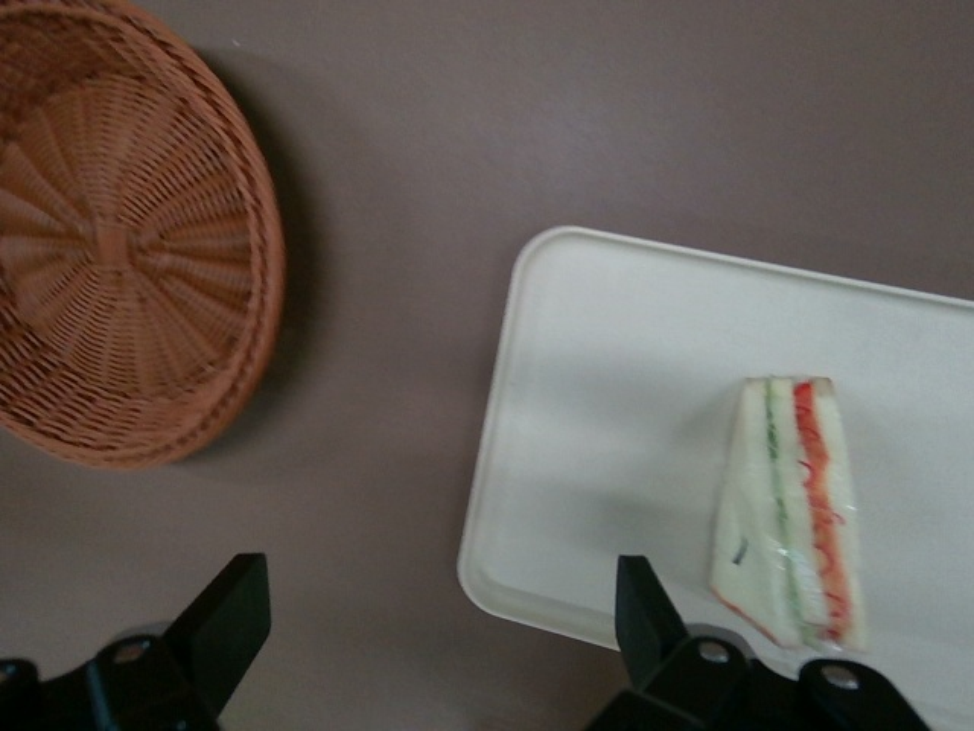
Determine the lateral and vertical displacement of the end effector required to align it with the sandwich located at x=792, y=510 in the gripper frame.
170 mm right, 43 mm down

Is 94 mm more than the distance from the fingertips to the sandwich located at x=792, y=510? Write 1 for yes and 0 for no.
0

